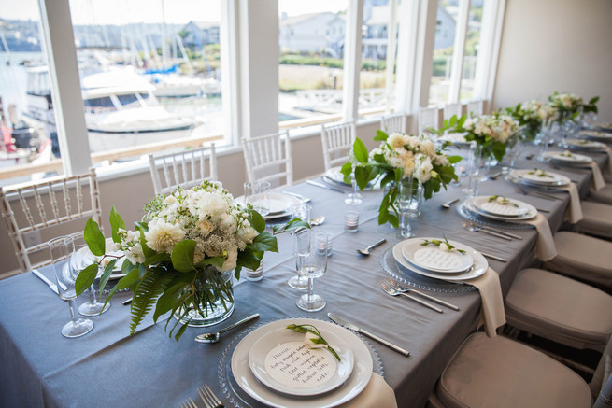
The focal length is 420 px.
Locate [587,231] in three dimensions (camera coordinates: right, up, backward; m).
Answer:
(1.79, -0.17, -2.66)

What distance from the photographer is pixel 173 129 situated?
323 centimetres

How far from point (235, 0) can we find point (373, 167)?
7.00 ft

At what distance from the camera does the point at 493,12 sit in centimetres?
618

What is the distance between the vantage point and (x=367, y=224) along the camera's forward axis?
68.5 inches

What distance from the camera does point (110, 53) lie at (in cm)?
270

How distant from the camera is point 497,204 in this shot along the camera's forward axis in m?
1.90

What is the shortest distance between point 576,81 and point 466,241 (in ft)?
18.1

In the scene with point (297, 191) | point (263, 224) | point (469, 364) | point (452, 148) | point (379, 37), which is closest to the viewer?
point (263, 224)

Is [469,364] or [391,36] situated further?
[391,36]

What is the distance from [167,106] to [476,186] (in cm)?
226

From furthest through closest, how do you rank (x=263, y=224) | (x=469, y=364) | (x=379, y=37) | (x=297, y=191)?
(x=379, y=37) → (x=297, y=191) → (x=469, y=364) → (x=263, y=224)

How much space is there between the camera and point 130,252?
3.17ft

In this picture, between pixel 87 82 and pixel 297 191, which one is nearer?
pixel 297 191

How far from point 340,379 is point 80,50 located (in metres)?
2.57

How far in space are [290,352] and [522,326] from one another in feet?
3.82

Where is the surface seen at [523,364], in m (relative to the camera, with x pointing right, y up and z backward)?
(0.71, -0.52, -1.36)

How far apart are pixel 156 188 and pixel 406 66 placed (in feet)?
13.0

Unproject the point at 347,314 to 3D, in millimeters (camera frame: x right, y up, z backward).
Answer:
(112, -300, -1137)

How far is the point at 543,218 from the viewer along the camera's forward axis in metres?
1.79

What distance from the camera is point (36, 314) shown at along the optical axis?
1.14m

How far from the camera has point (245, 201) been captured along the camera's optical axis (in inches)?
68.9

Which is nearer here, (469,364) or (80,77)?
(469,364)
